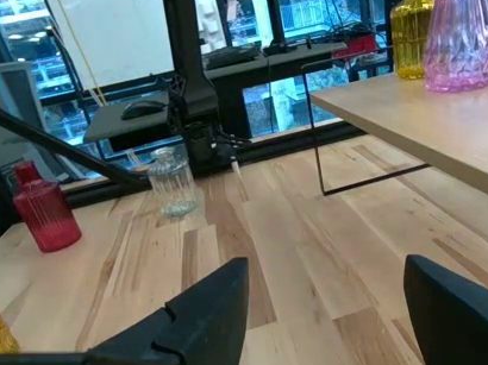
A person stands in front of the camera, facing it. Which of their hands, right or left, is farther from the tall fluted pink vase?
right

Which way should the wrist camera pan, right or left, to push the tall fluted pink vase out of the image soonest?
left

